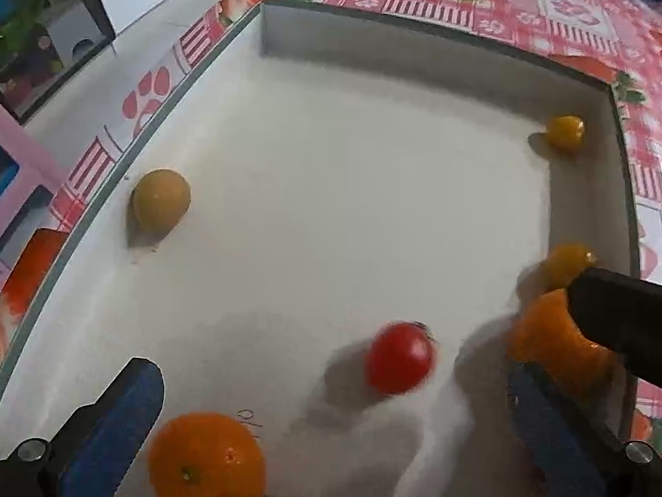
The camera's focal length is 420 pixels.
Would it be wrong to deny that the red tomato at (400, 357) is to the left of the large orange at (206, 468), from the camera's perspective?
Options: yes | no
no

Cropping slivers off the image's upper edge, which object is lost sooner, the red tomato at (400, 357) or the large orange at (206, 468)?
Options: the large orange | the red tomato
the red tomato

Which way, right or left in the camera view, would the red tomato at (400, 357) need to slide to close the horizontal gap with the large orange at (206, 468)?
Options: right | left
left

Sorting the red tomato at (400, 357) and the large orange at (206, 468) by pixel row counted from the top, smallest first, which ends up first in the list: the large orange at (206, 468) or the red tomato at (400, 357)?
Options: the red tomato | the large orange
the red tomato

